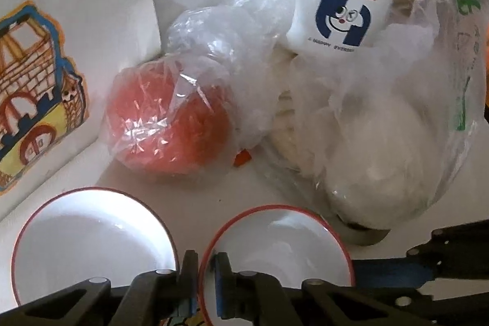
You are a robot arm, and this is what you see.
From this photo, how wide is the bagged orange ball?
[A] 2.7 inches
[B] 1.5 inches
[A] 2.7 inches
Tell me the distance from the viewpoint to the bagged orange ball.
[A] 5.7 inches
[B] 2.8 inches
[A] 5.7 inches
